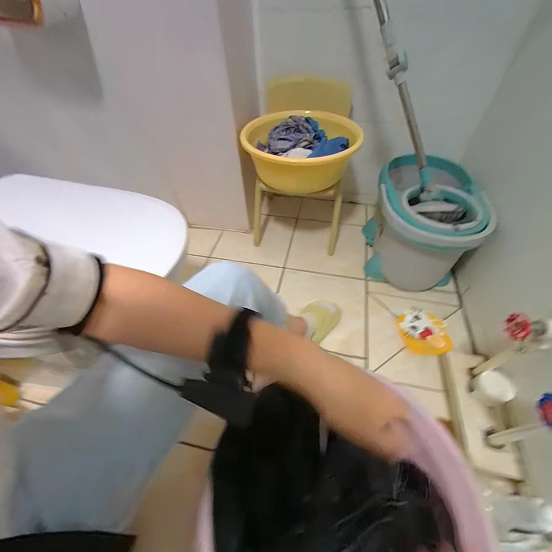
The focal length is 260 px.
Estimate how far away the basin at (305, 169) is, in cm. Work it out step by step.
Edge pixels: (239, 141), (363, 141)
Physical size ≈ 40.4 cm
Size in pixels = 363 - 239 = 124 px
Depth = focal length × physical size / size in pixels = 260 × 40.4 / 124 = 84.7 cm
